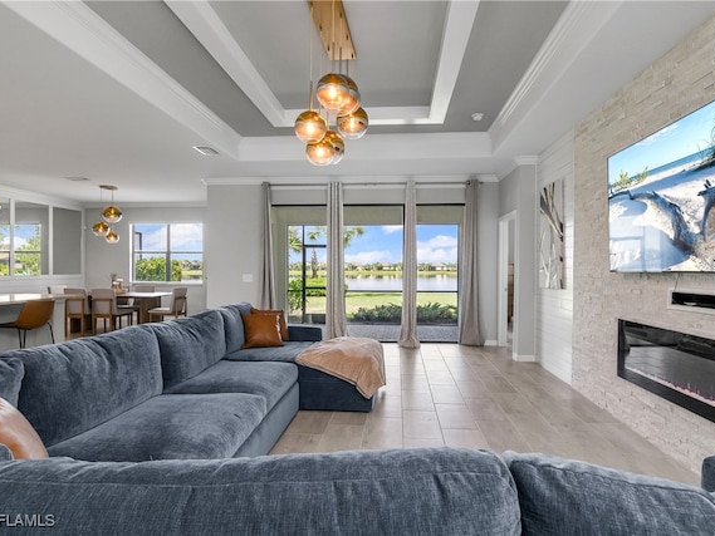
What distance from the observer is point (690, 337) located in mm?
2267

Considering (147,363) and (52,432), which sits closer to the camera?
(52,432)

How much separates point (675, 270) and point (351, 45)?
2.98 meters

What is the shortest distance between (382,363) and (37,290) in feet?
28.2

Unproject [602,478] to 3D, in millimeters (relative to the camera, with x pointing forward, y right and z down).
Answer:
(639, 431, 370)

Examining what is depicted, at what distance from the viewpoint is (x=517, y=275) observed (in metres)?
5.17

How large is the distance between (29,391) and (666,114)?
4017 mm

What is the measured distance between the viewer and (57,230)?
29.8 ft

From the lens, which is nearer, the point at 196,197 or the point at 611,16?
the point at 611,16

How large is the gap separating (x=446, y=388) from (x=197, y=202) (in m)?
7.93

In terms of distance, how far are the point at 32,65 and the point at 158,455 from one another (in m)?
3.16

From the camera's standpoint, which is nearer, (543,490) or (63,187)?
(543,490)

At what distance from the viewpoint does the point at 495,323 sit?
6144mm

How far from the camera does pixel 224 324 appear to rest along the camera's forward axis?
139 inches

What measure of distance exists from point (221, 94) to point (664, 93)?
4.05 m

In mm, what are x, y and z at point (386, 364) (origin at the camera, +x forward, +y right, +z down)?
(4899, 389, 1274)

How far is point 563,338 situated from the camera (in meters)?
4.22

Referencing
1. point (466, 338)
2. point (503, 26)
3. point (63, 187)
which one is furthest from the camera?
point (63, 187)

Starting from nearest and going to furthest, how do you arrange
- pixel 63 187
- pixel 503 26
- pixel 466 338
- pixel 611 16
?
1. pixel 611 16
2. pixel 503 26
3. pixel 466 338
4. pixel 63 187

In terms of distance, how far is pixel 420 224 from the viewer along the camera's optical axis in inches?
259

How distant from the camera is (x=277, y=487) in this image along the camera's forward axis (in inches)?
25.5

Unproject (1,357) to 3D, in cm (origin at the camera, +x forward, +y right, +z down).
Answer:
(170, -156, 39)

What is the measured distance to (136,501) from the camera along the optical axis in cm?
64
